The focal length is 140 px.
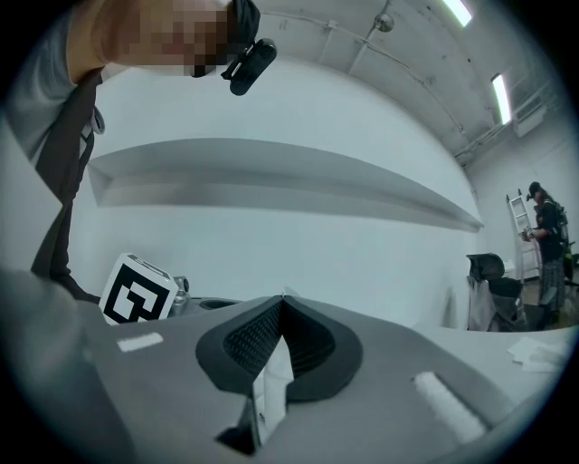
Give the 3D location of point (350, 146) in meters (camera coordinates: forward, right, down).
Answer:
(0.438, 0.228, -0.316)

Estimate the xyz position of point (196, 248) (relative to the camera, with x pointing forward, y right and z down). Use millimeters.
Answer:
(382, -293, 56)

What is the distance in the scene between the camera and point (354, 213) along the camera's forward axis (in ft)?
1.847

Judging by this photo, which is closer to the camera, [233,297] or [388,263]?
[233,297]

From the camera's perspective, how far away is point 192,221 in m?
0.397

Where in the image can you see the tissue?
[272, 391]

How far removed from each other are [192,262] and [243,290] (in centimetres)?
18.5

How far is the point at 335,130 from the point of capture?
1.463 ft

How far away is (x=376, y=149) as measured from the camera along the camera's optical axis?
484 millimetres

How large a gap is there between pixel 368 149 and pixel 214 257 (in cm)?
69.6

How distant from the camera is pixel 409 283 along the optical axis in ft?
1.838

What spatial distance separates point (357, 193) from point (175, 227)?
0.756 m

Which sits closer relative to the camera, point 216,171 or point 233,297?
point 233,297

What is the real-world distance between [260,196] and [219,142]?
220mm

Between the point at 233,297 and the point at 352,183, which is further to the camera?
the point at 352,183

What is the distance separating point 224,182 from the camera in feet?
1.496

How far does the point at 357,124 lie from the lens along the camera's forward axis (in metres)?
0.495

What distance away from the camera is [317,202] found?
20.85 inches
